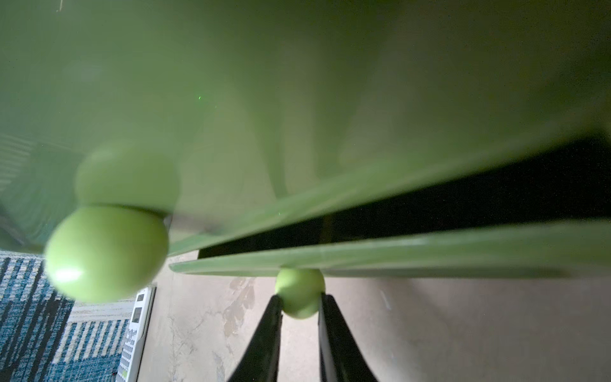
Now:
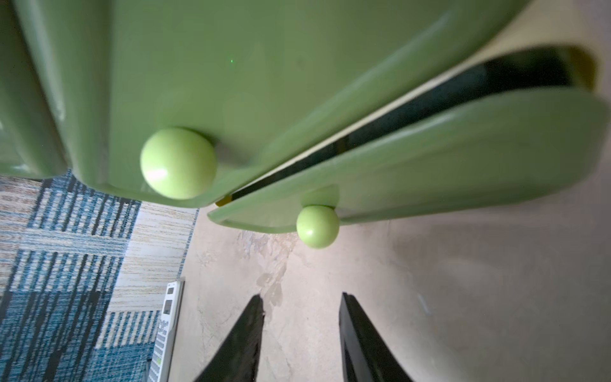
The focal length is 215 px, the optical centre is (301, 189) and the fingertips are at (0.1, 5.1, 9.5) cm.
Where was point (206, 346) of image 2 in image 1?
[176, 355]
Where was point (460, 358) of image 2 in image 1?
[416, 350]
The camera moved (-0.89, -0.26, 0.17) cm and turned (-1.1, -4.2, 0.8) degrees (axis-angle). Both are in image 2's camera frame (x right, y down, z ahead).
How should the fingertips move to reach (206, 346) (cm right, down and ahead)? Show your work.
In image 1: (176, 355)
Lens distortion: small
Corrected for the turn = (176, 355) rotated by (1.1, 4.2, -0.8) degrees = (200, 344)
Shift in x = 200 − 206 = -6 px, too small to triangulate
Depth ≈ 28.4 cm
Right of the camera ≈ -12.7 cm
Down from the camera ≈ 19.5 cm
From the fingertips = (right, down, depth) − fingertips = (-12.7, 19.5, 28.4) − (0.1, 5.1, 9.5) = (-12.8, 14.4, 18.9) cm
Would closing now pinch that exact spot? no
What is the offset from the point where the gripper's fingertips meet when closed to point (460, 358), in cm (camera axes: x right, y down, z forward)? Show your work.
In image 1: (416, 350)
Lens distortion: small
Corrected for the turn = (416, 350) rotated by (1.1, 4.2, -0.8) degrees = (438, 349)
Shift in x = 438 − 460 = -22 px
Pixels from centre = 438 − 301 = 137 px
Depth = (focal length × move right − pixels from centre × move ahead) ÷ shift = (215 × (-0.89) − 137 × 0.17) ÷ (-22) = (-191.35 − 23.29) ÷ (-22) = -214.64 ÷ (-22) = 9.8 cm
Right of the camera ≈ 7.3 cm
Down from the camera ≈ 7.3 cm
From the fingertips = (right, down, depth) − fingertips = (7.3, 7.3, 9.8) − (0.1, 5.1, 9.5) = (7.2, 2.2, 0.3) cm
Would closing now pinch that exact spot? no
